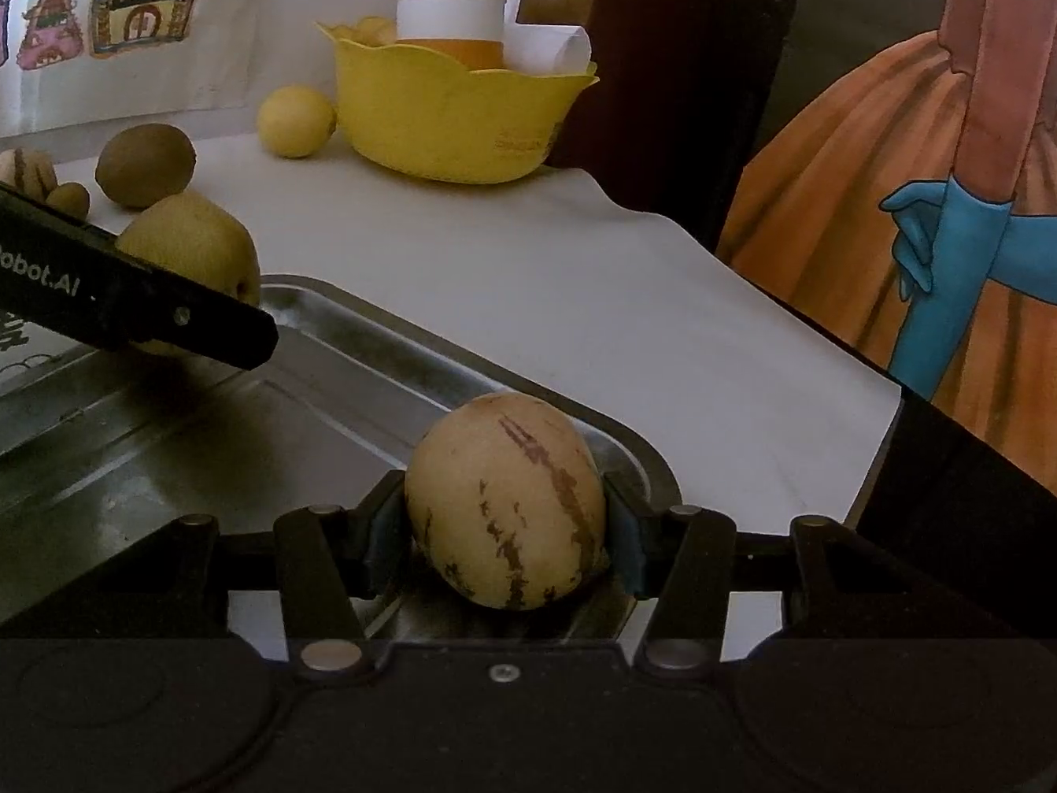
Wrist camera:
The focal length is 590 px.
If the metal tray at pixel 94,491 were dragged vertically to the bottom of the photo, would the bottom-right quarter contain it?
no

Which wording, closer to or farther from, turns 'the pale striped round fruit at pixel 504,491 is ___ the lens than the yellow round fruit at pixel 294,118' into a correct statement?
closer to

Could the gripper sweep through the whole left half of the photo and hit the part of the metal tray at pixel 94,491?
yes

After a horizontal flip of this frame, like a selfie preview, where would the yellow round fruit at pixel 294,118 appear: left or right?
right

